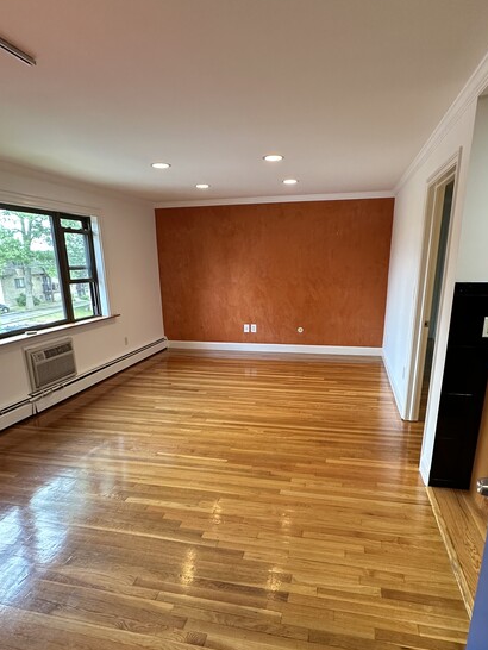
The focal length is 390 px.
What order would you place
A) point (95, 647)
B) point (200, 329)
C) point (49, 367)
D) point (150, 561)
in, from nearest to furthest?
point (95, 647)
point (150, 561)
point (49, 367)
point (200, 329)

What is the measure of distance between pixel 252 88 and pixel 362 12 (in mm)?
760

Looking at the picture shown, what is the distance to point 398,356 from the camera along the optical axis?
437 centimetres

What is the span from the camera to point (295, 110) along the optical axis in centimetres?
253

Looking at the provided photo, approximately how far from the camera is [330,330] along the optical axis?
6100 millimetres

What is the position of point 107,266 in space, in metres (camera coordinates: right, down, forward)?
(-1.78, -0.70, 5.34)

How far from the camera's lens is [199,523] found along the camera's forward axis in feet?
7.07

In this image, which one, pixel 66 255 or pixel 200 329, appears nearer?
pixel 66 255

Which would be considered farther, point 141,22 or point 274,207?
point 274,207

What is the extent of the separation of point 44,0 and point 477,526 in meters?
3.03

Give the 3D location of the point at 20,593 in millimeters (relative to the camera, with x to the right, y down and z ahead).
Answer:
(-1054, 1280, 1695)

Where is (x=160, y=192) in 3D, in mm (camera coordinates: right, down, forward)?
(-1090, -1667, 5477)

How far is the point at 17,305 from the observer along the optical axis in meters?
4.05

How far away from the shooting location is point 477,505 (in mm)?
2162

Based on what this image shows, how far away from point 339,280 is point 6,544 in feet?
16.9

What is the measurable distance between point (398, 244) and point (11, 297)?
4.46 m

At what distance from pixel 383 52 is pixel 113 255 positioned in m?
4.33

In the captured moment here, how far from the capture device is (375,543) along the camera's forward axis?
195 cm

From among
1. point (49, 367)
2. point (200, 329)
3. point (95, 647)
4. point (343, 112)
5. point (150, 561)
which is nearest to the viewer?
point (95, 647)

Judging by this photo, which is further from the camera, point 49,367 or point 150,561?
point 49,367

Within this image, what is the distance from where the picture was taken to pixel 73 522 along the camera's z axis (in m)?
2.21

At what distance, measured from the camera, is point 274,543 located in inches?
77.6

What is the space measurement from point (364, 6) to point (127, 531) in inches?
102
